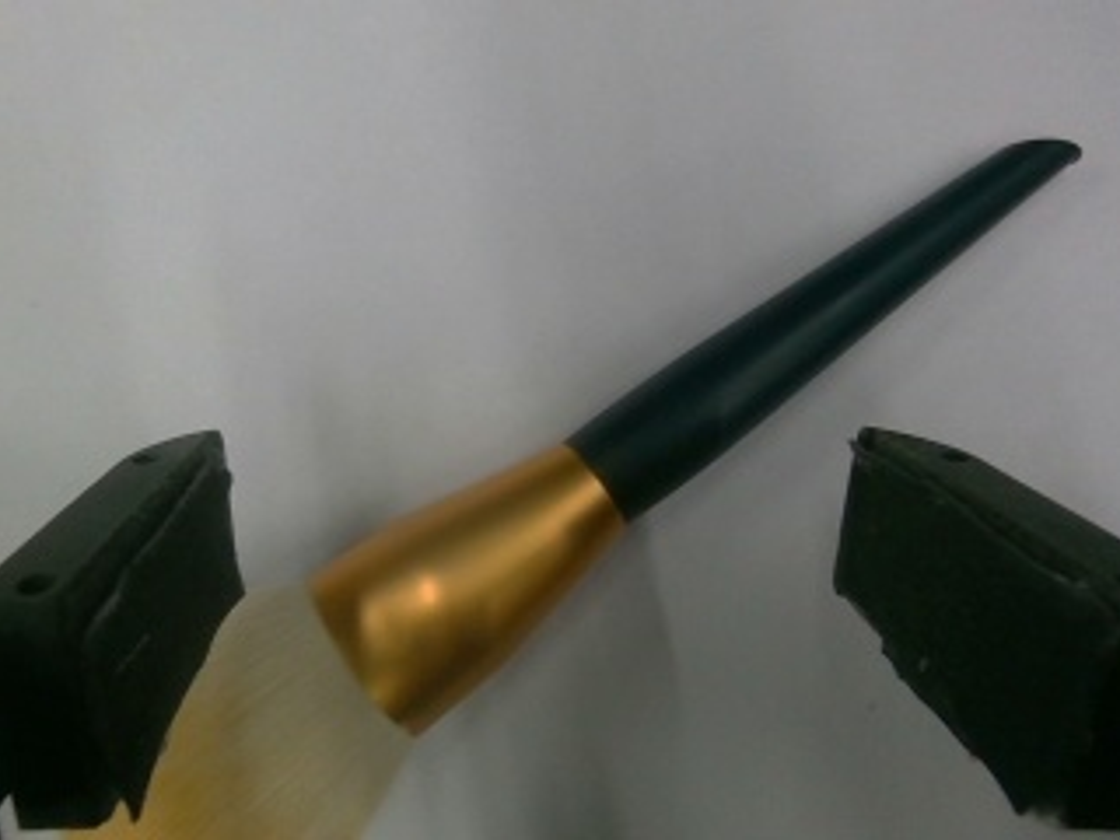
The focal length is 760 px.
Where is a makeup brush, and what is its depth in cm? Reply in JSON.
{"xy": [351, 652], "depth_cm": 11.0}
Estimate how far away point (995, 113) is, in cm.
13.6
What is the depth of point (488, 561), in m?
0.113
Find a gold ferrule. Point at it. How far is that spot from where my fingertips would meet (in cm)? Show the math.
Where the fingertips would meet: at (524, 470), depth: about 11.4 cm
Gold ferrule: at (435, 596), depth: about 11.2 cm
Forward = object depth - fingertip depth = 11.2 - 11.4 = -0.2 cm
Right of the fingertips: about -1.3 cm
Down from the fingertips: about 1.8 cm
Distance = sqrt(forward^2 + right^2 + down^2) = sqrt((-0.2)^2 + (-1.3)^2 + 1.8^2) = 2.2 cm
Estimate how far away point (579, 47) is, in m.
0.139
